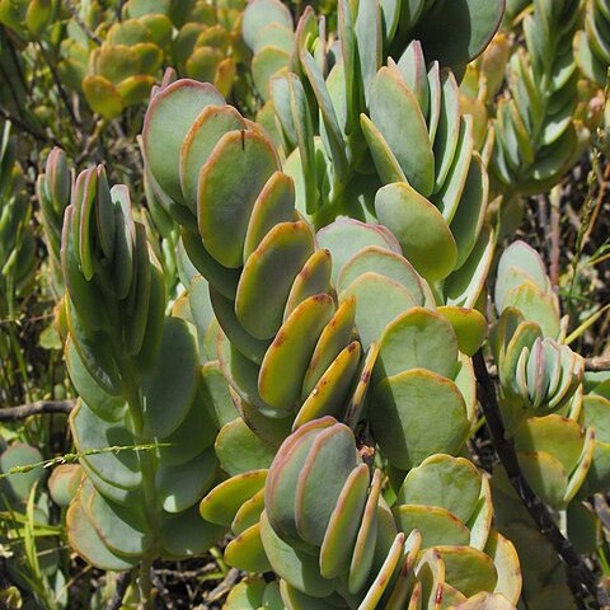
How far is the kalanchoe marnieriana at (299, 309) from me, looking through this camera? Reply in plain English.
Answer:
Looking through the camera, the kalanchoe marnieriana at (299, 309) is about 60.0cm away.
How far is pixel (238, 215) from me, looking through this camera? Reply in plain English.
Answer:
Looking through the camera, pixel (238, 215) is about 61.0cm away.
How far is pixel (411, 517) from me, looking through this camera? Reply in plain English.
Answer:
Looking through the camera, pixel (411, 517) is about 64.1cm away.
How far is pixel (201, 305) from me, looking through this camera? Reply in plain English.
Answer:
Looking through the camera, pixel (201, 305) is about 70.6cm away.
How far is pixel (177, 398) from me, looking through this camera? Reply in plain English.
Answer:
Looking through the camera, pixel (177, 398) is about 70.7cm away.
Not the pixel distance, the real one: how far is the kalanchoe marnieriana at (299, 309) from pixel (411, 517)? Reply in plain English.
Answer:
The kalanchoe marnieriana at (299, 309) and pixel (411, 517) sit about 11.0cm from each other.
